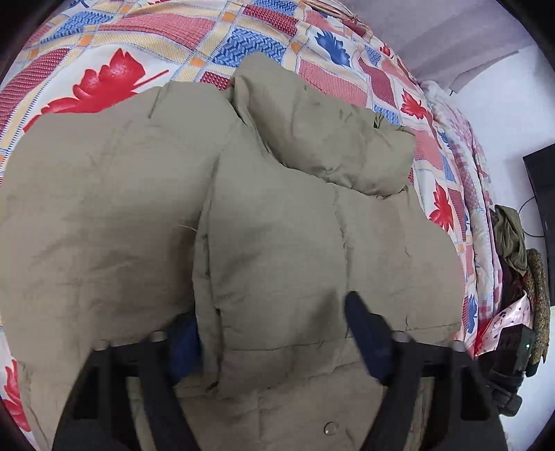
(1) How far off is the khaki padded jacket at (145, 208) from whoever took this picture?
Solution: Maybe 9.7 centimeters.
(2) Is point (127, 327) at less than 4 centimeters from the camera?
Solution: No.
(3) Work out whether point (457, 169) or point (257, 276) is the more distant one.
Solution: Point (457, 169) is the farther one.
